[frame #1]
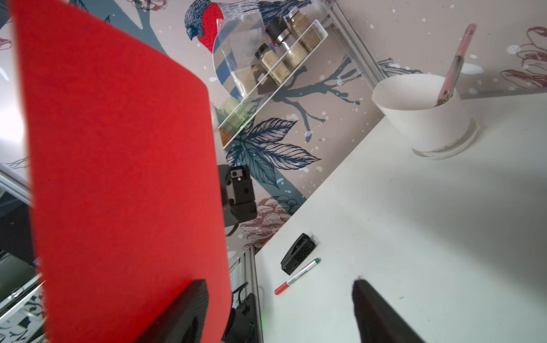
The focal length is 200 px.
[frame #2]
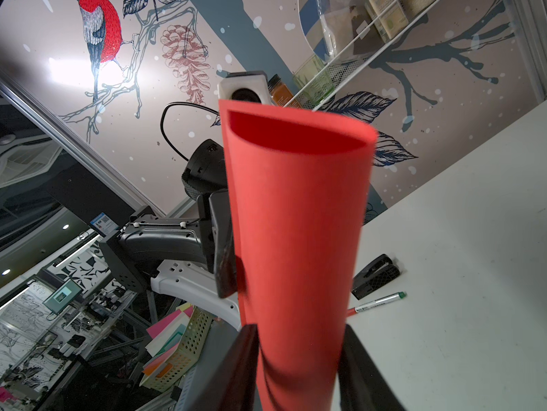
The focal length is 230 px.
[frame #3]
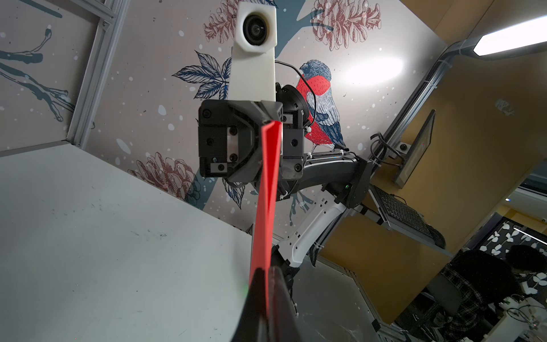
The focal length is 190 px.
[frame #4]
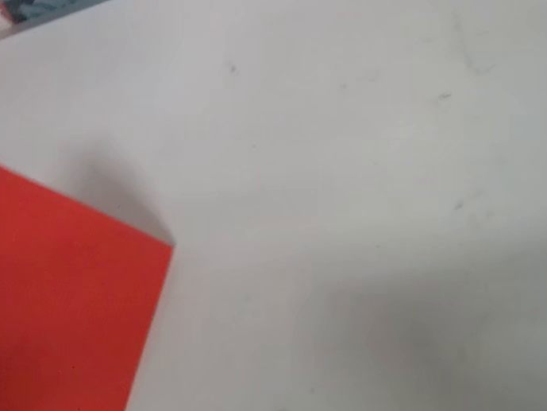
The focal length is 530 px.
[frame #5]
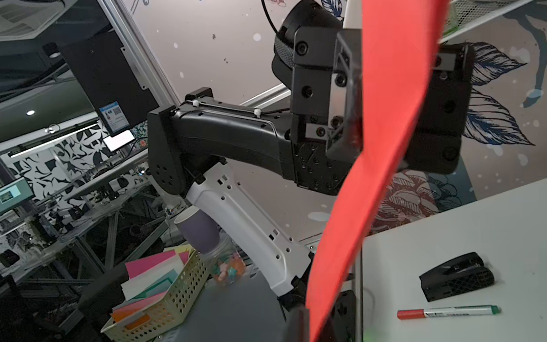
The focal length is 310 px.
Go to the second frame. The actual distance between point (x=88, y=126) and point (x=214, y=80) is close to 37.7 cm.
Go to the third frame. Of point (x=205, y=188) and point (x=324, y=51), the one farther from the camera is point (x=205, y=188).
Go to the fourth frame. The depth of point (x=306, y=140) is 21.9 cm.
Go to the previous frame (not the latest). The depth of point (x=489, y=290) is 17.5 cm.
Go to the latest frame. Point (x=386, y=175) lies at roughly 6.1 cm from the camera.
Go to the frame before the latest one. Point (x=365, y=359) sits 17.2 cm from the camera.
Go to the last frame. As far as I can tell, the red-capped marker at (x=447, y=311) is 44.6 cm from the camera.
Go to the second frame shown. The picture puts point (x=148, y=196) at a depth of 74.9 cm.
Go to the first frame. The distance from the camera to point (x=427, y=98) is 43.1 cm.
